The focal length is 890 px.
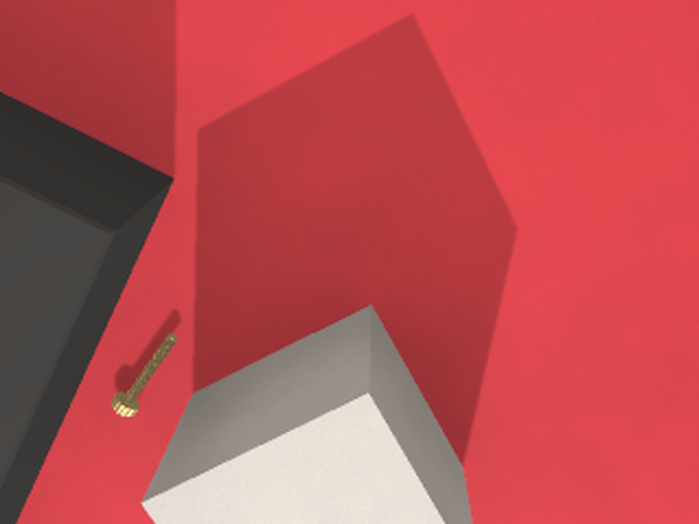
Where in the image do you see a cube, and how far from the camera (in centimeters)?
(312, 494), 19.0 centimeters

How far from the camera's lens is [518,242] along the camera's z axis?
229mm

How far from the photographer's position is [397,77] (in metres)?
0.219

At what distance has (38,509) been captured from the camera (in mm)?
257

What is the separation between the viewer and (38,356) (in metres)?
0.185

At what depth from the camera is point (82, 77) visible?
222mm

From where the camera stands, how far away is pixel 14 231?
0.177 metres

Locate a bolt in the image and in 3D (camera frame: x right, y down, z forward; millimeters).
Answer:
(128, 400), at (-58, 37, 241)

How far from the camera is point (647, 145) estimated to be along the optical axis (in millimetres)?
221

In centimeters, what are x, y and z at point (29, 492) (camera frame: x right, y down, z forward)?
(-8.8, 6.4, 25.2)

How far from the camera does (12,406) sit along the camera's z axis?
188 millimetres
